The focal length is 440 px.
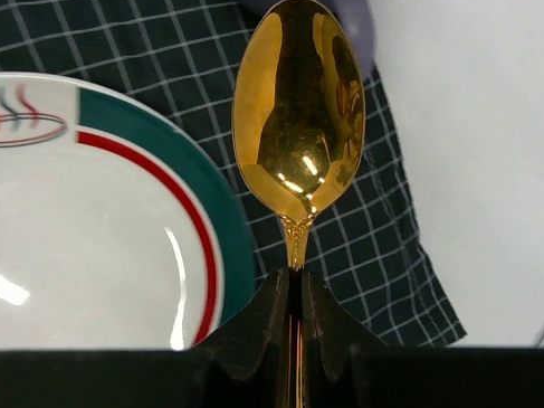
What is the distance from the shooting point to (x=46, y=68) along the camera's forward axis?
209mm

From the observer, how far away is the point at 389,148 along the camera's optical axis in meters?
0.271

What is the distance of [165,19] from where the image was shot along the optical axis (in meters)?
0.225

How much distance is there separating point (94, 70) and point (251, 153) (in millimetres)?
122

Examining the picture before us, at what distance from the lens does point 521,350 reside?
0.033 metres

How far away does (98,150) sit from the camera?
0.219 metres

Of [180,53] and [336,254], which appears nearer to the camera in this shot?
[180,53]

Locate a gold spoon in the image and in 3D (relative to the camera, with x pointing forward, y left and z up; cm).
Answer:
[298,140], at (13.0, -0.8, 1.9)

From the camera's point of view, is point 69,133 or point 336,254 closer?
point 69,133

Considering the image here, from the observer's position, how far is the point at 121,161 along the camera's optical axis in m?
0.222

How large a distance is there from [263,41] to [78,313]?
169 mm

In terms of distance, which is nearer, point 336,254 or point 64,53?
point 64,53

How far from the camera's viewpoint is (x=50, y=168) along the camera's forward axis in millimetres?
216

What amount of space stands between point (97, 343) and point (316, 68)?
18.1 centimetres

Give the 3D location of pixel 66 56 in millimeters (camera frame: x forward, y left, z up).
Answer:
(211, 96, 69)

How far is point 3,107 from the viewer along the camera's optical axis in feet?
0.660

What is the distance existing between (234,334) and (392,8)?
0.803 feet

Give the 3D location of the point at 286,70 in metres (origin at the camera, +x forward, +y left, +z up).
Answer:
(0.126, -0.004, 0.038)
